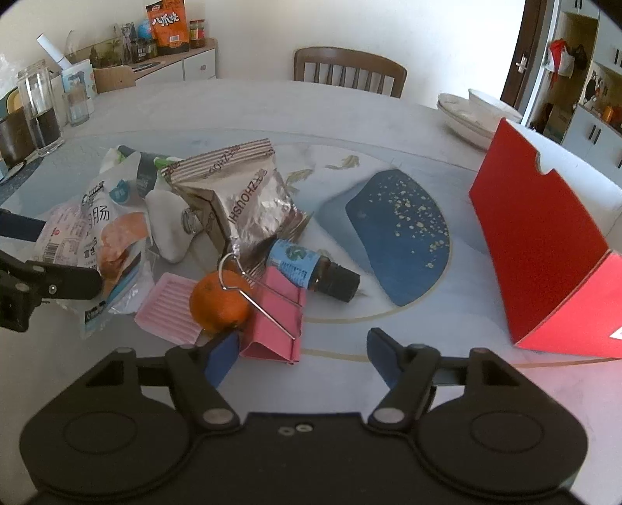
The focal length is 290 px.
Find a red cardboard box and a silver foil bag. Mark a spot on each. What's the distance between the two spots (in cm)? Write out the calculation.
Red cardboard box: at (549, 213), depth ~ 15.4 cm
Silver foil bag: at (245, 206), depth ~ 18.5 cm
Offset in the image plane ~ 21.9 cm
Depth offset = 18.5 - 15.4 = 3.1 cm
Total distance = sqrt(offset in the image plane**2 + depth offset**2) = sqrt(21.9**2 + 3.1**2) = 22.1 cm
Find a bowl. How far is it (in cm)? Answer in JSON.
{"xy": [489, 109], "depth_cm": 36.7}
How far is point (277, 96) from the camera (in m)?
0.468
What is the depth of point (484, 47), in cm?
78.1
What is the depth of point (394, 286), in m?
0.206
